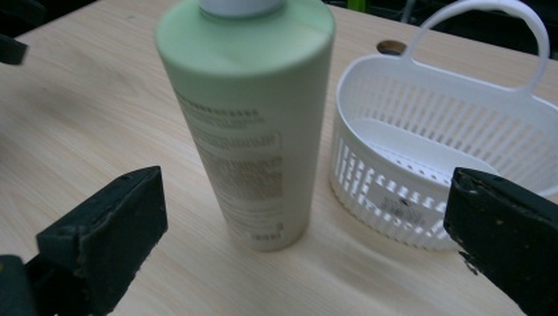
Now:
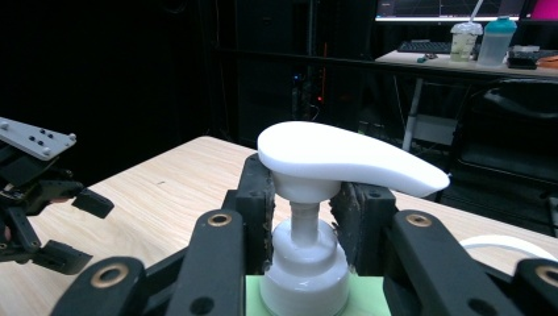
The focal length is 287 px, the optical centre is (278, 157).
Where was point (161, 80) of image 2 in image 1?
out of view
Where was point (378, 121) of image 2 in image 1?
out of view
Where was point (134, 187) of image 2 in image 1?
[101, 22]
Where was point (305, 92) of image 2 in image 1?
out of view
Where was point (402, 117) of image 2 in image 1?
out of view
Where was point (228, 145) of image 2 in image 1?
out of view
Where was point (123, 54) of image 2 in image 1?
out of view
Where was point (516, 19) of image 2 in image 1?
out of view
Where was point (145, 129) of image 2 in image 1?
out of view
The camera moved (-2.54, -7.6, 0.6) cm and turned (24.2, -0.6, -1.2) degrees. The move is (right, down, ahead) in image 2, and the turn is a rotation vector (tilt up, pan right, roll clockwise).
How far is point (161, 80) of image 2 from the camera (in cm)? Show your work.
Same point in image 1: out of view, so can't triangulate
Estimated depth: about 148.1 cm
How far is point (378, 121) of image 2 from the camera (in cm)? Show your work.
Same point in image 1: out of view, so can't triangulate
Estimated depth: about 205.1 cm
